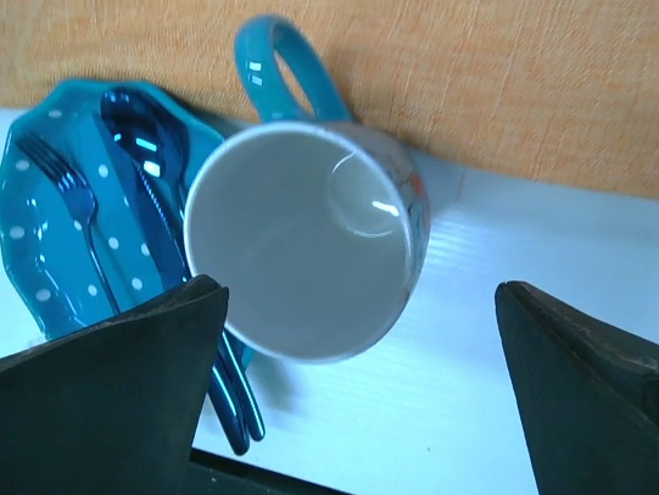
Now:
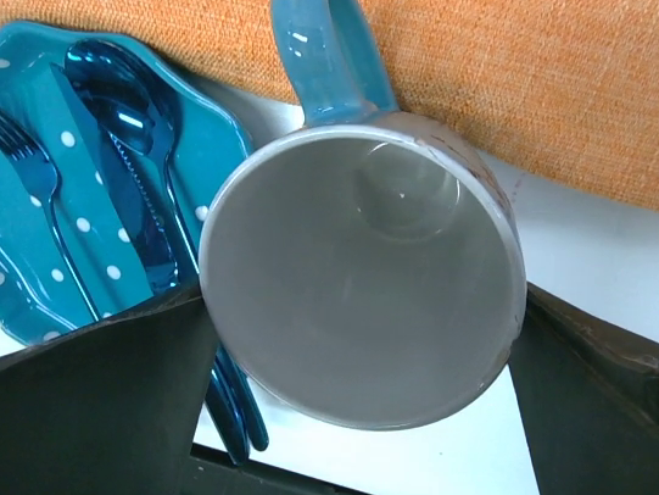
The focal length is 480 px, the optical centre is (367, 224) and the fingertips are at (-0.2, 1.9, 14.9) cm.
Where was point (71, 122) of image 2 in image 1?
[106, 156]
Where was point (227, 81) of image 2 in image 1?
[221, 112]
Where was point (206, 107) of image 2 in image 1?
[204, 132]
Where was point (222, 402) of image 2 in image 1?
[223, 397]
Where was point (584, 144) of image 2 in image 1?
[500, 135]
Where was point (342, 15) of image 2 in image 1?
[297, 51]
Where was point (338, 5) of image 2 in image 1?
[292, 44]
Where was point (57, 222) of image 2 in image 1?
[93, 242]
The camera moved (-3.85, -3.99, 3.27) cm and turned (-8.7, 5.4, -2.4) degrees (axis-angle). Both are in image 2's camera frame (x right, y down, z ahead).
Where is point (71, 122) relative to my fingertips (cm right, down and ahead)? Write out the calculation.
Same point in image 1: (106, 156)
Lens distortion: small
Corrected for the turn = (106, 156) rotated by (8.7, -5.4, 2.4) degrees = (38, 60)
Disparity in y = 60 - 122 = -62 px
Pixels from centre = 60 - 224 = -164 px
Depth = (focal length * move down - pixels from centre * move ahead) / disparity = (480 * (-3.99) - (-164) * 3.27) / (-62) = (-1915.2 - (-536.28)) / (-62) = -1378.92 / (-62) = 22.2 cm
Right of the camera ~ -13.8 cm
Down from the camera ~ -4.8 cm
Offset = (right, down, depth) - fingertips = (-13.8, -4.8, 22.2) - (-0.2, 1.9, 14.9) = (-13.6, -6.7, 7.3) cm
Is that point where the fingertips would close? no
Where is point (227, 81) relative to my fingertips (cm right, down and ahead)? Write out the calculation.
Same point in image 1: (221, 112)
Lens distortion: small
Corrected for the turn = (221, 112) rotated by (8.7, -5.4, 2.4) degrees = (168, 18)
Disparity in y = 18 - 81 = -63 px
Pixels from centre = 18 - 224 = -206 px
Depth = (focal length * move down - pixels from centre * move ahead) / disparity = (480 * (-3.99) - (-206) * 3.27) / (-63) = (-1915.2 - (-673.62)) / (-63) = -1241.58 / (-63) = 19.7 cm
Right of the camera = (x - centre x) * depth / focal length = (227 - 367) * 19.7 / 480 = -5.7 cm
Down from the camera = (y - centre y) * depth / focal length = (81 - 224) * 19.7 / 480 = -5.9 cm
Offset = (right, down, depth) - fingertips = (-5.7, -5.9, 19.7) - (-0.2, 1.9, 14.9) = (-5.5, -7.8, 4.8) cm
Is that point where the fingertips would close? no
